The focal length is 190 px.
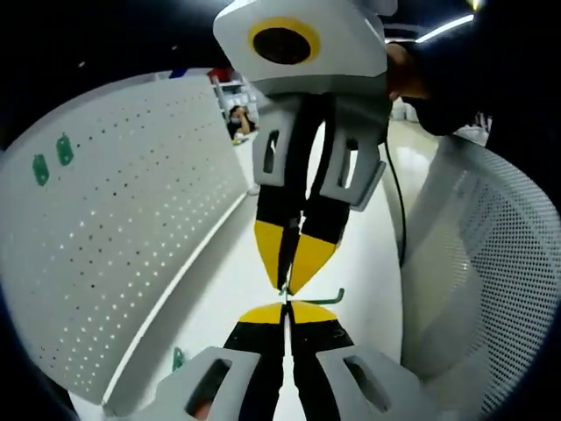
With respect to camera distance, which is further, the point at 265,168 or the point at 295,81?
the point at 265,168

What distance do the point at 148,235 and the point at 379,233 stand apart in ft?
1.28

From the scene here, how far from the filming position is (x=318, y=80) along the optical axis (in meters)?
0.07

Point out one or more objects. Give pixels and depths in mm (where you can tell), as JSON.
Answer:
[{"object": "thin green hook", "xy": [330, 302]}, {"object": "white mesh basket", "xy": [490, 263]}, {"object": "white perforated mounting plate", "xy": [114, 237]}, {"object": "spare green hook", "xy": [179, 357], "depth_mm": 166}]

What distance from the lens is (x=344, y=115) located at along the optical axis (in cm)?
8.4

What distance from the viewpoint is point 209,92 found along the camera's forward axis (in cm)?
38.1

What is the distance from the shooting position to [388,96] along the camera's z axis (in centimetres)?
6.8

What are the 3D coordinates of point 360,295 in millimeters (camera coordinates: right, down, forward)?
(96, 100, 203)

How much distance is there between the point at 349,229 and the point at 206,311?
0.881 ft

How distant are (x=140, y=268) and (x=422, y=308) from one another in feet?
1.35

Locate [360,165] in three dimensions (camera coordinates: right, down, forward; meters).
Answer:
(0.039, -0.025, 0.085)

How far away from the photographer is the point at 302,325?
74 millimetres

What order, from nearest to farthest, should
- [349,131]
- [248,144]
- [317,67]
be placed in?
[317,67], [349,131], [248,144]

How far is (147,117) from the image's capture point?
242 mm

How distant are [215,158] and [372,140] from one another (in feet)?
1.36

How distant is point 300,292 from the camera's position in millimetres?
234

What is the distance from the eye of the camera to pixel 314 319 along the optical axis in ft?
0.26

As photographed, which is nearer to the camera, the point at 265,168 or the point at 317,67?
the point at 317,67
